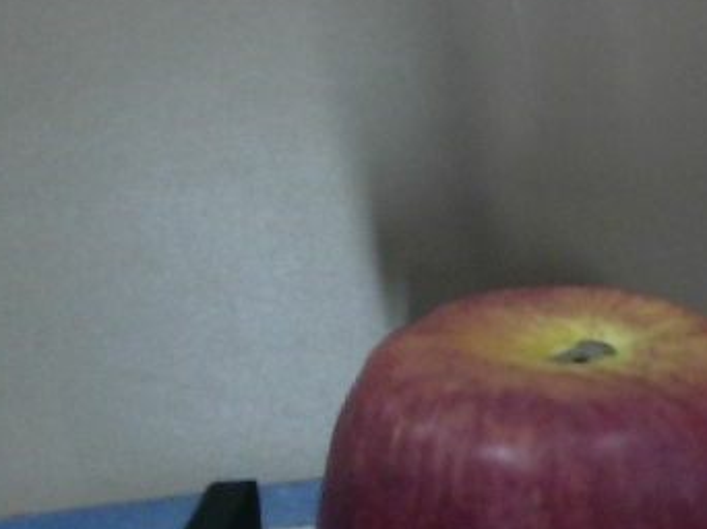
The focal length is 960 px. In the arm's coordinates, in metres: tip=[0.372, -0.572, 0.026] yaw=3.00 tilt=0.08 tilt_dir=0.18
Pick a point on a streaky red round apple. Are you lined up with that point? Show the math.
Streaky red round apple: at (561, 470)
Going straight down, the gripper lands at: (549, 434)
Error right in the image: about 0.002 m
Error up in the image: about 0.022 m (measured in the arm's xy plane; from this camera angle, the point appears below the landing spot)
Image right, in the arm's axes = (cos(yaw), sin(yaw)) = (cos(3.00), sin(3.00)) = (-0.990, 0.141)
Image up, in the arm's axes = (-sin(yaw), cos(yaw)) = (-0.141, -0.990)
Move = error right * image right + error up * image up = 0.002 * (-0.990, 0.141) + 0.022 * (-0.141, -0.990) = (-0.005, -0.021) m
Target = tip + move = (0.372, -0.572) + (-0.005, -0.021) = (0.367, -0.593) m
Distance to move = sqrt((-0.005)^2 + (-0.021)^2) = 0.022 m
Lined up (within 0.02 m)? 0.022 >= 0.02, so no
